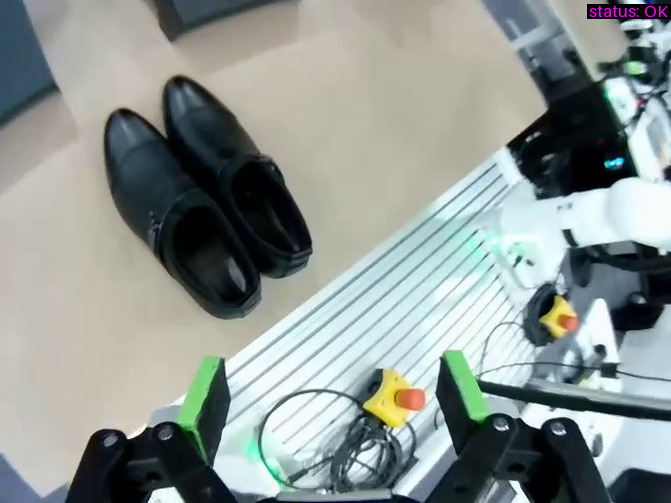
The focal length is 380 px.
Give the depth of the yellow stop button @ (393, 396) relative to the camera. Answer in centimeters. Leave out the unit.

59.7

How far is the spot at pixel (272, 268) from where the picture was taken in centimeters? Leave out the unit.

38.0

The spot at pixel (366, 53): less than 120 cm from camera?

Yep

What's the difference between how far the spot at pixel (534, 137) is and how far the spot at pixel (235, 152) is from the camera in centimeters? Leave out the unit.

135.2

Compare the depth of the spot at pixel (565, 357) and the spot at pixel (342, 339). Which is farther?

spot at pixel (565, 357)

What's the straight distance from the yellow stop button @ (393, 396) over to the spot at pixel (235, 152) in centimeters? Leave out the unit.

45.3

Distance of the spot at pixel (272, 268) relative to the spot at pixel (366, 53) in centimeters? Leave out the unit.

39.2

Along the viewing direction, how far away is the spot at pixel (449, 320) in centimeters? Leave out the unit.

74.3

